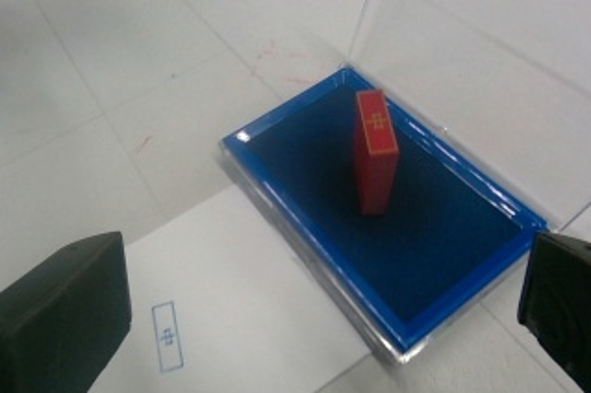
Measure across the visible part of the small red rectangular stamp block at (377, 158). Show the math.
Physical size: about 5.1 cm
Edge pixels: (377, 89), (377, 214)
Size in the image = 214 - 89 = 125 px
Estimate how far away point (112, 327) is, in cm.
8.3
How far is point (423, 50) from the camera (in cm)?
24.6
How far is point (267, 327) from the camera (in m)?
0.172
